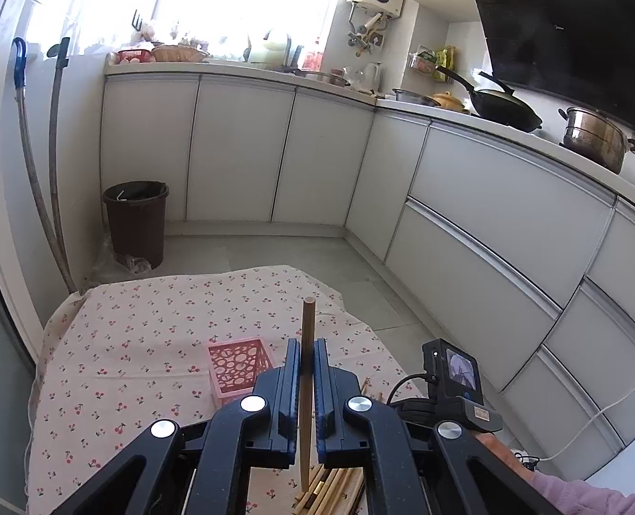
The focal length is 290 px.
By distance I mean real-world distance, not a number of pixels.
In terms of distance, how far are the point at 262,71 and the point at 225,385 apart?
111.1 centimetres

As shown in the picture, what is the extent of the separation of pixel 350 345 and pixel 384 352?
68 millimetres

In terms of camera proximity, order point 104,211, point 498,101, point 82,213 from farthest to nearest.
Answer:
point 104,211 → point 498,101 → point 82,213

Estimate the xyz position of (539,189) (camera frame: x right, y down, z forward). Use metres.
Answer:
(0.596, -0.194, 0.589)

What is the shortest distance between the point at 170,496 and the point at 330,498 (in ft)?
1.032

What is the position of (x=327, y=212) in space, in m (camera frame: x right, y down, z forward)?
(0.050, -0.229, 1.453)

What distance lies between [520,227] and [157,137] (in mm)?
1291

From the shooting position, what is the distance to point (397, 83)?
1.450m

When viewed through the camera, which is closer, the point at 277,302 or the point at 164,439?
the point at 164,439

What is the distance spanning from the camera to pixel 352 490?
26.8cm

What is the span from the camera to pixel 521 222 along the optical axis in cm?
65.2

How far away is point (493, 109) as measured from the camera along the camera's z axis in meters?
0.857

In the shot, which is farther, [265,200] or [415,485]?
[265,200]

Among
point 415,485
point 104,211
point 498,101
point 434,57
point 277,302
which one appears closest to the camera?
point 415,485

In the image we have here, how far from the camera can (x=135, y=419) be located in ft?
0.906

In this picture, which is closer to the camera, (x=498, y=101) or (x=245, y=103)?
(x=498, y=101)

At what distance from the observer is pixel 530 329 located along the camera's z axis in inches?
24.21

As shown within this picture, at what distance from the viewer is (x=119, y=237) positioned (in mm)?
840

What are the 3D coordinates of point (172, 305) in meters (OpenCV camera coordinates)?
(-0.267, 0.086, 0.478)

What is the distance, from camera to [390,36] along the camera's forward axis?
1436 mm

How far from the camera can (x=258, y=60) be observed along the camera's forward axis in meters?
1.295

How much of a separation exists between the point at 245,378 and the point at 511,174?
83.4cm

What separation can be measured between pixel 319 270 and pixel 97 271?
0.905m
